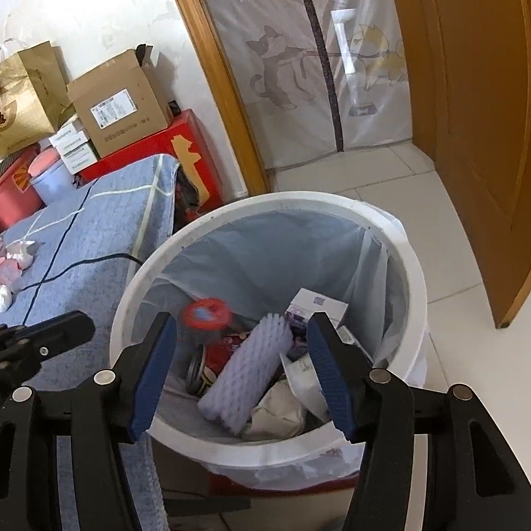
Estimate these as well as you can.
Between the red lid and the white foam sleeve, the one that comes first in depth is the white foam sleeve.
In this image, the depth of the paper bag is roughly 63 centimeters.
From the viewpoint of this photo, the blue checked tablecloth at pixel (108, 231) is 35 centimeters away.
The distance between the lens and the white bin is 17 centimeters.
